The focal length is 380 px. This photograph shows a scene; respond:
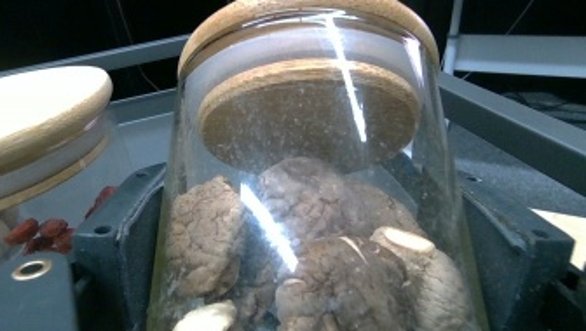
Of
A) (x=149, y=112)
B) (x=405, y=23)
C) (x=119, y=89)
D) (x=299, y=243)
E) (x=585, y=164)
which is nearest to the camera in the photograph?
(x=299, y=243)

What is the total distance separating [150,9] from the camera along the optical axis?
1293 mm

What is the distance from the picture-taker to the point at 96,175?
9.5cm

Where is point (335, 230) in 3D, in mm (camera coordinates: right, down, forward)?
(7, 11, 62)

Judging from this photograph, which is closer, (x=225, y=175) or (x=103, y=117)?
(x=225, y=175)

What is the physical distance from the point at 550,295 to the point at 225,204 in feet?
0.198

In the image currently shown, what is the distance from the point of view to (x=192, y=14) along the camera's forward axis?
4.533ft

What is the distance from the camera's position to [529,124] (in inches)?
4.84

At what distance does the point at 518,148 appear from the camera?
126 mm

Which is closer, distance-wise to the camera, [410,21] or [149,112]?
[410,21]

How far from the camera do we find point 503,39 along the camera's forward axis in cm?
151.3

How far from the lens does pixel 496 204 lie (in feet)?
0.264

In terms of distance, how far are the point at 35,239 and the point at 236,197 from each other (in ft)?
0.189

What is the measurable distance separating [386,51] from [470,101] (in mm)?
79

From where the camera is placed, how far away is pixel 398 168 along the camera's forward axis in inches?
2.77

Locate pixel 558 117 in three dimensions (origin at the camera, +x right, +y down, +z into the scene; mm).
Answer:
(1130, -205, 1682)

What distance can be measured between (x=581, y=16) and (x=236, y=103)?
1.839 metres

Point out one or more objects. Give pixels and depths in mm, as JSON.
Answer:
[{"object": "mushroom jar", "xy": [309, 215], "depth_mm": 62}]
